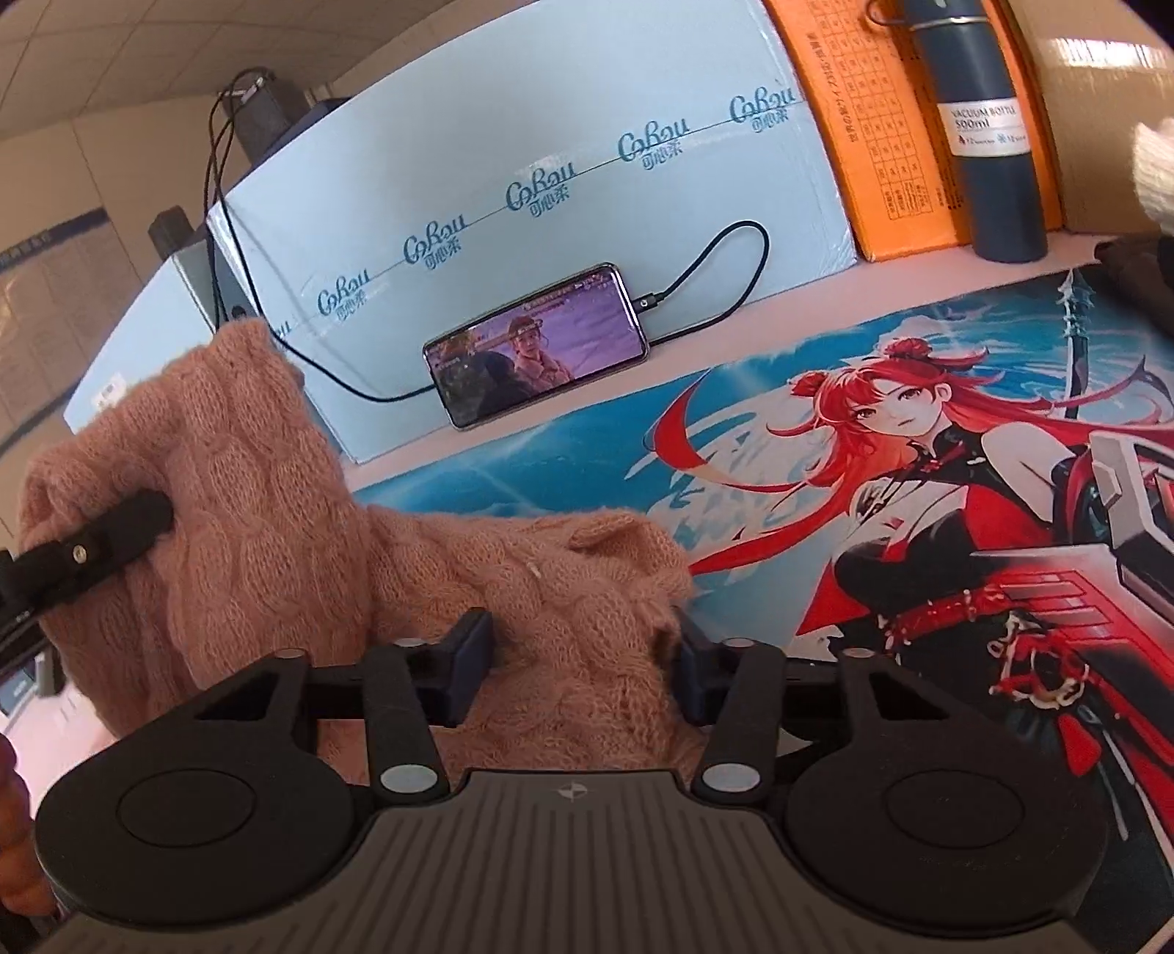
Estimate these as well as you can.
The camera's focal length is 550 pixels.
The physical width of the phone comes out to 7 centimetres.
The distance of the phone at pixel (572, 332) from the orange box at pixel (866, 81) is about 30 centimetres.
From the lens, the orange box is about 27 centimetres away.
